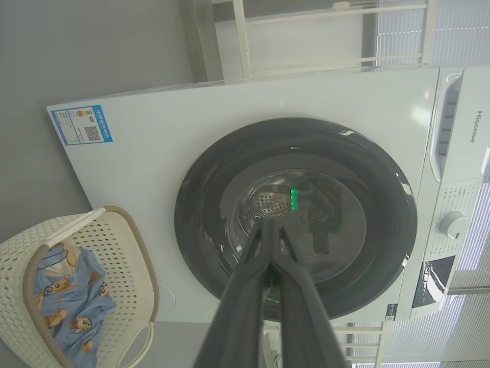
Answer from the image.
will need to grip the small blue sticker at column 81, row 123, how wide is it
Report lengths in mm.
about 65mm

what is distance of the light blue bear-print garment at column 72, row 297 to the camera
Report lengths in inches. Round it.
about 16in

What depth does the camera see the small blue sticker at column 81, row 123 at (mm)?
about 444mm

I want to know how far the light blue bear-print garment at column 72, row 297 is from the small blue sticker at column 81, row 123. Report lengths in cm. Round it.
about 30cm

